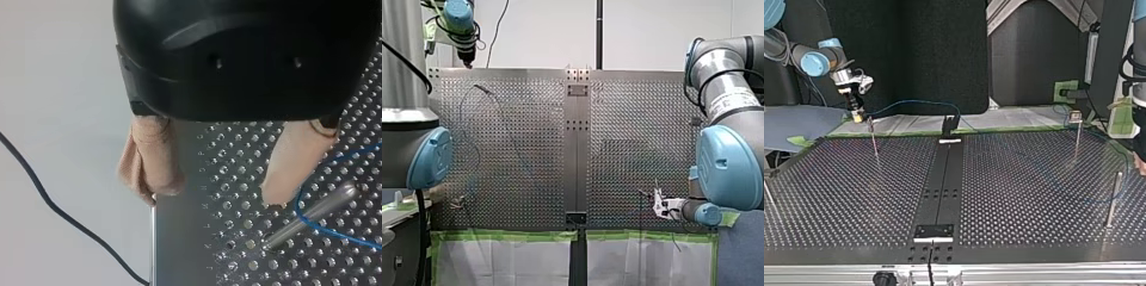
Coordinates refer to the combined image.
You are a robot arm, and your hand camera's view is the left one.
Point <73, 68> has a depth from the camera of 427 mm.
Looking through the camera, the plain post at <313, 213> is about 257 mm away.
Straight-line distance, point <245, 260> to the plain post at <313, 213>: 112 mm.
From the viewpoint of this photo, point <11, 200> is 350 mm away.
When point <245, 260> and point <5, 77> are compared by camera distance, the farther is point <5, 77>.
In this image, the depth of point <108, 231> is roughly 347 mm.
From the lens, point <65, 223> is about 346 mm away.
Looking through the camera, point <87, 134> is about 390 mm away.
